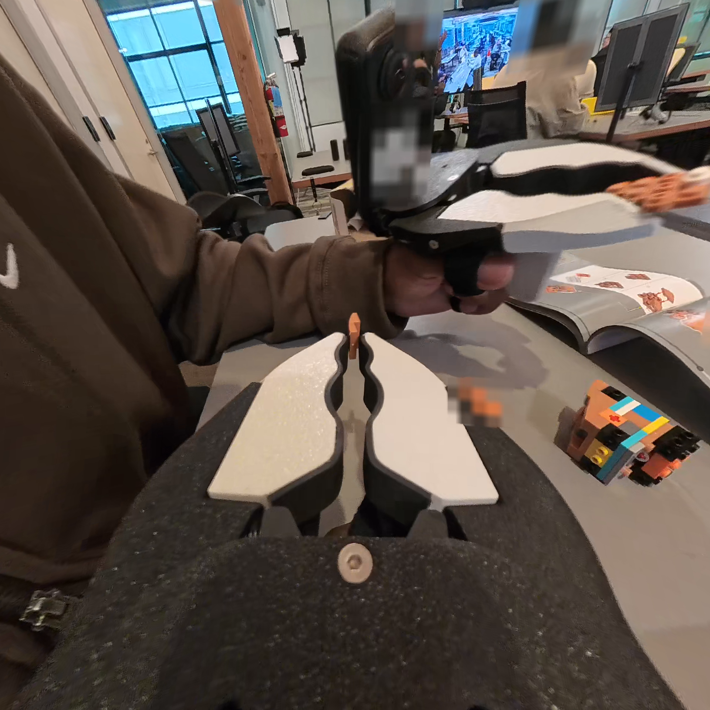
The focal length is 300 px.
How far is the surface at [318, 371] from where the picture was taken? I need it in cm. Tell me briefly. From the lens, the surface at [318, 371] is about 10.2 cm away.
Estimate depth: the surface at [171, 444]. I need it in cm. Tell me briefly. The depth of the surface at [171, 444] is 24.5 cm.
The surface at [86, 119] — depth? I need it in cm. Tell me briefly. The depth of the surface at [86, 119] is 217.8 cm.
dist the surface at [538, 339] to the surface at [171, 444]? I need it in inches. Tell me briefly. distance from the surface at [538, 339] to the surface at [171, 444] is roughly 12.7 in
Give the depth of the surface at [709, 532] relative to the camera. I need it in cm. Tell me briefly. The depth of the surface at [709, 532] is 14.2 cm.
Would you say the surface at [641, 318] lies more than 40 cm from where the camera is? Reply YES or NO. NO
